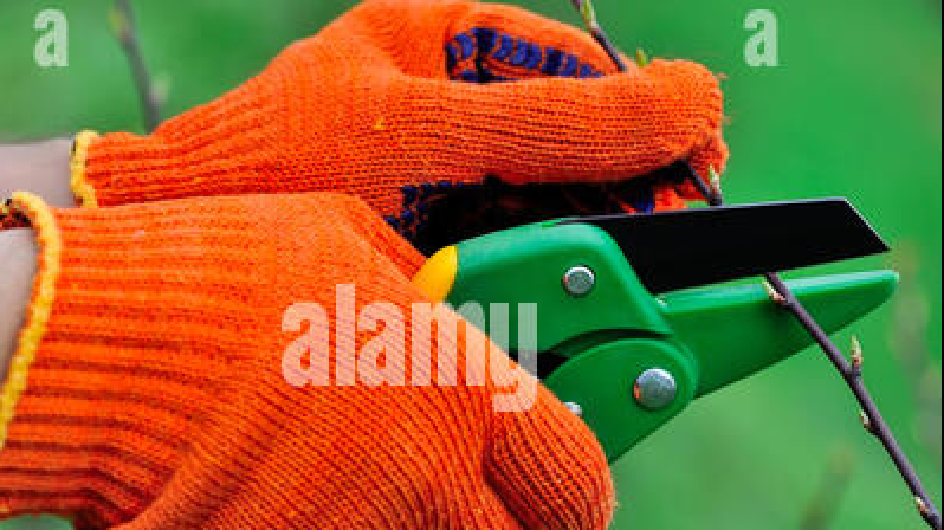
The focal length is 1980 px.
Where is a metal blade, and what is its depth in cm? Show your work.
Location: (736, 240)
Edge pixels: (561, 221), (876, 233)
Size in pixels = √((876 − 561)² + (233 − 221)²) = 315 px
Physical size ≈ 8.9 cm
Depth = focal length × physical size ÷ size in pixels = 1980 × 8.9 ÷ 315 = 55.9 cm
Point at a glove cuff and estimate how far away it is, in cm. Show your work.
Location: (100, 363)
Edge pixels: (43, 512), (162, 204)
Size in pixels = √((162 − 43)² + (512 − 204)²) = 330 px
Physical size ≈ 8.5 cm
Depth = focal length × physical size ÷ size in pixels = 1980 × 8.5 ÷ 330 = 51.0 cm
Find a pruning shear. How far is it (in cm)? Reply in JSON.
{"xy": [642, 320], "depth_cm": 55.9}
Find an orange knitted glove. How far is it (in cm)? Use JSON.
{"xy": [266, 450], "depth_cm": 51.2}
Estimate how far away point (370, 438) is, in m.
0.512
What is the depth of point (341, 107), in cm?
56.5
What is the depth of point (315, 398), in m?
0.510
